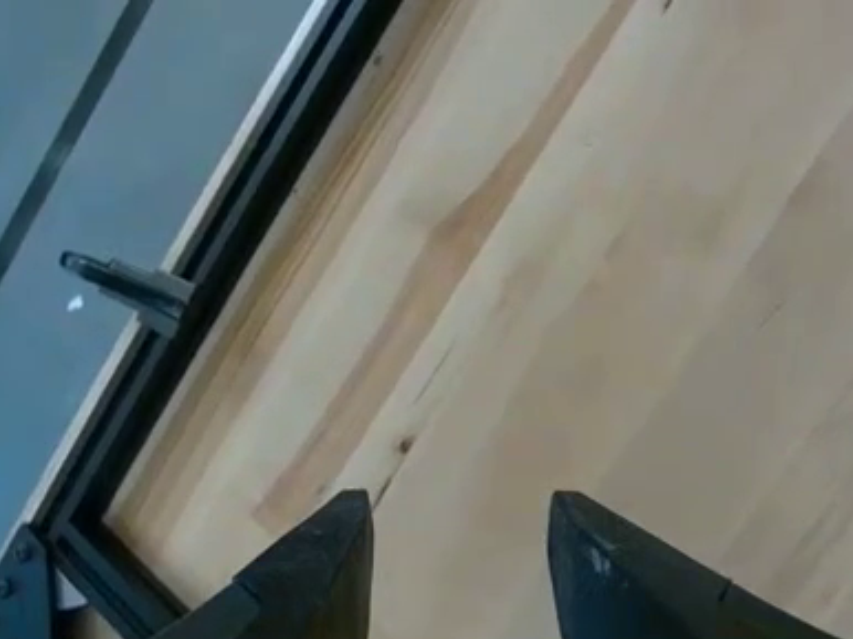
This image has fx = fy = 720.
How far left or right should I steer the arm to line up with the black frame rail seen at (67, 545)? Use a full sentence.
The TCP must translate sideways to align with the black frame rail seen at (67, 545), by 16.4cm left.

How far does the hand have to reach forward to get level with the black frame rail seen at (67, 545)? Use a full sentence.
The remaining forward travel before the fingers are even with the black frame rail seen at (67, 545) is 18.7cm.

